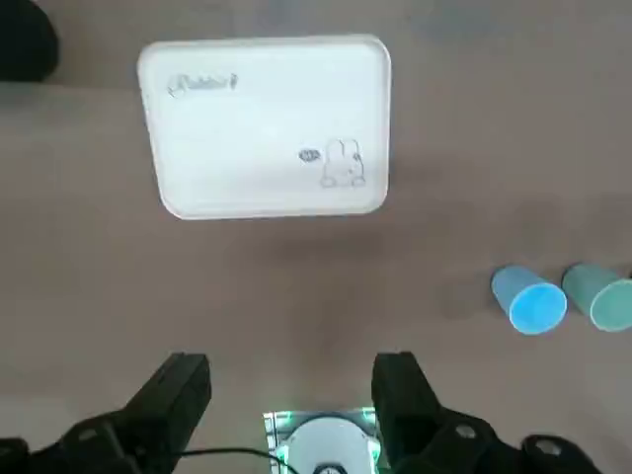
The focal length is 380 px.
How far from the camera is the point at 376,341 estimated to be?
61.8cm

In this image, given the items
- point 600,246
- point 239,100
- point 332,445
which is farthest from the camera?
point 332,445

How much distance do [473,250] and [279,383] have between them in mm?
381

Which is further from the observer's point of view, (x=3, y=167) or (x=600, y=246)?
(x=600, y=246)

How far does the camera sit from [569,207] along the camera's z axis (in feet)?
1.79

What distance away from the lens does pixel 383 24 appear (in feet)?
1.50

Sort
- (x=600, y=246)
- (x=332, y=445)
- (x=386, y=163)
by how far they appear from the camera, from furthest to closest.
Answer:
(x=332, y=445)
(x=600, y=246)
(x=386, y=163)

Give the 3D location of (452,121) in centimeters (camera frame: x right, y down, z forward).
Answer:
(17.5, -15.6, 49.9)

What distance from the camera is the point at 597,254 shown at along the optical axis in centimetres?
57.2

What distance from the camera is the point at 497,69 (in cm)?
47.7

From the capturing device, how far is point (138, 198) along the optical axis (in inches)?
20.73

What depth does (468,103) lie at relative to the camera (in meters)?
0.49

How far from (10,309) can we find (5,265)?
0.250 ft

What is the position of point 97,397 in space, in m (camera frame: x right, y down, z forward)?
(-0.379, 0.268, 0.647)

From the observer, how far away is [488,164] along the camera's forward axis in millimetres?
519

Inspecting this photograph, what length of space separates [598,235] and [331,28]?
482 mm

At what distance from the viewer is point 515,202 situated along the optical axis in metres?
0.54

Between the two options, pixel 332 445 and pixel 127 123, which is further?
pixel 332 445

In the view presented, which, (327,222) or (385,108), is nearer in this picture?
(385,108)

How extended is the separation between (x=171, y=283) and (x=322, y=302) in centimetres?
23.0

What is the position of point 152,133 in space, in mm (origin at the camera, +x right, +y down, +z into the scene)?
(-217, -140, 495)

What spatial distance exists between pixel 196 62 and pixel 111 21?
10.6 centimetres

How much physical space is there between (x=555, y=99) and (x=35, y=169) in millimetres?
694
